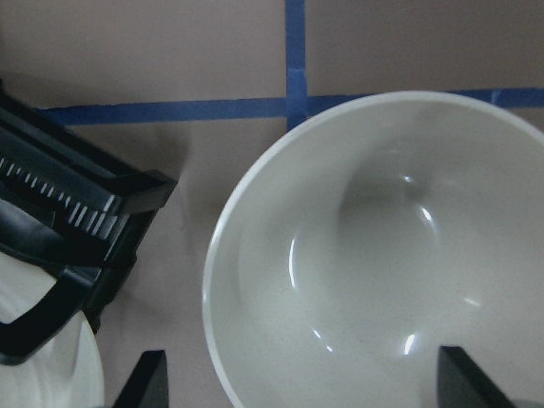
* **the surface at x=333, y=344 distance from lens:** 23.4 cm.
* **depth of the surface at x=273, y=325:** 22.4 cm.
* **the surface at x=527, y=46 depth (from camera):** 22.2 cm.
* **the surface at x=436, y=44 camera distance:** 22.2 cm.
